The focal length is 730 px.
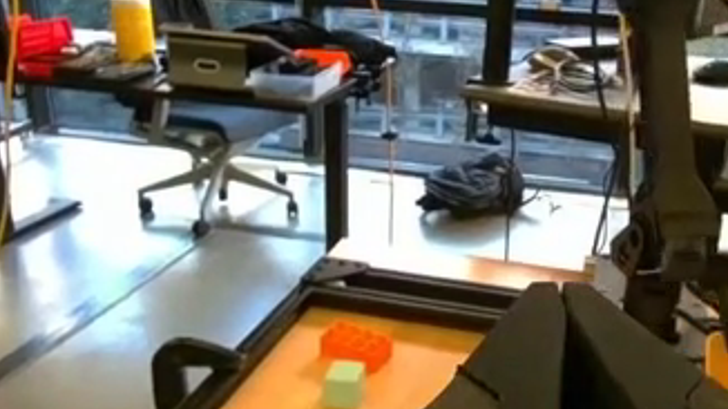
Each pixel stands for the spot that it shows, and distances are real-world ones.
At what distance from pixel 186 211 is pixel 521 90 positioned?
242.4 cm

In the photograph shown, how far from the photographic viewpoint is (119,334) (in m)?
2.466

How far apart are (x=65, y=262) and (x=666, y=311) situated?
8.716 feet

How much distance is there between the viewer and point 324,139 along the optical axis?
247.5 cm

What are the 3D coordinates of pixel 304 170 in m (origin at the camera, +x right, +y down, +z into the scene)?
(-0.276, -0.170, 3.747)

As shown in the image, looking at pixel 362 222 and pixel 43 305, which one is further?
pixel 362 222

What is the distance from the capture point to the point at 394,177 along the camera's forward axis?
3.483m

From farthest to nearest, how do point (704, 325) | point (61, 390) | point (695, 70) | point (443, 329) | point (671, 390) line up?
point (61, 390), point (695, 70), point (443, 329), point (704, 325), point (671, 390)

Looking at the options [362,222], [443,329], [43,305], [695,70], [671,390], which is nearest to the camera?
[671,390]

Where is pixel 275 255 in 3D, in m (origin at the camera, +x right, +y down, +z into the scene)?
(-0.331, 0.202, 2.979)

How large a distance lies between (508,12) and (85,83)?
1.494 metres

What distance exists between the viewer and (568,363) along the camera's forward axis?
0.082 m

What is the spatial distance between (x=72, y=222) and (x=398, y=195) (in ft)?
4.551

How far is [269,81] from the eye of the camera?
7.136ft

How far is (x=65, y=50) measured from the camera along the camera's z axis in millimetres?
2474

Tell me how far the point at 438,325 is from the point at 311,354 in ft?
0.465

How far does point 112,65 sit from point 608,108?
1.717m

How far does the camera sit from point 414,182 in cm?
355.0

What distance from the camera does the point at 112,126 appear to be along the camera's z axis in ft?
13.602

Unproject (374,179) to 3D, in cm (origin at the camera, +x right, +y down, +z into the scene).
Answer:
(6.6, -12.1, 357.7)

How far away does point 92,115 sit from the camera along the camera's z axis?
412.1 centimetres

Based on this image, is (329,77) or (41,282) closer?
(329,77)

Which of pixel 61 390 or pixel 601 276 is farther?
pixel 61 390
